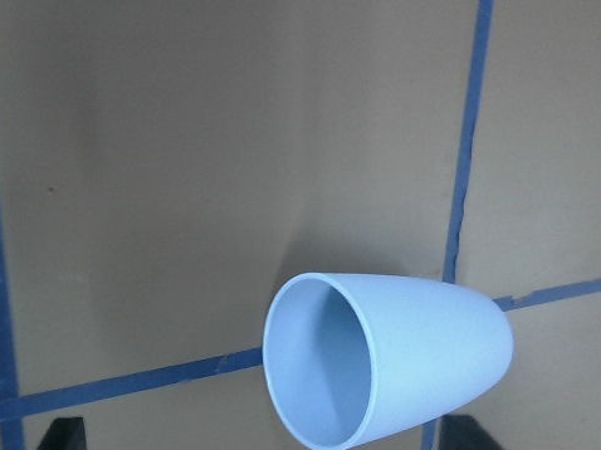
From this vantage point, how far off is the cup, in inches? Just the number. 11
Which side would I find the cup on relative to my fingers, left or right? right
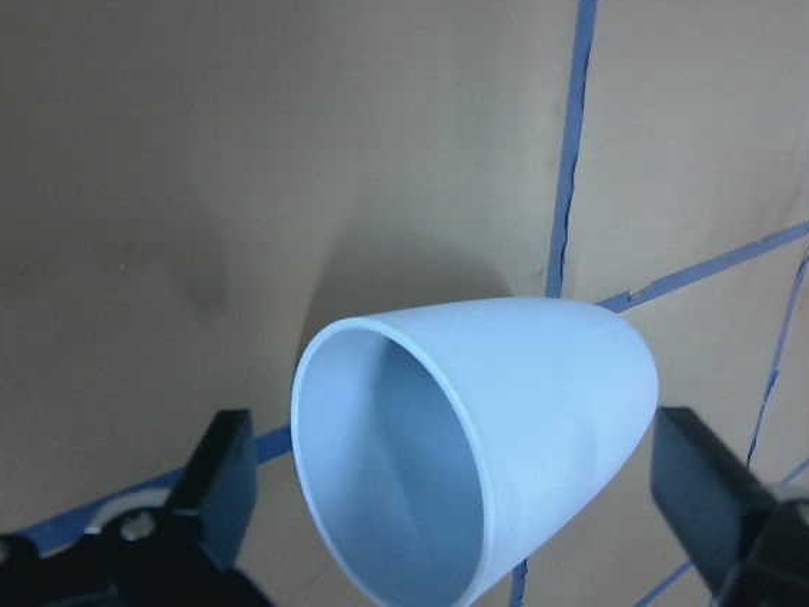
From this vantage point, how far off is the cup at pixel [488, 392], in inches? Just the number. 6
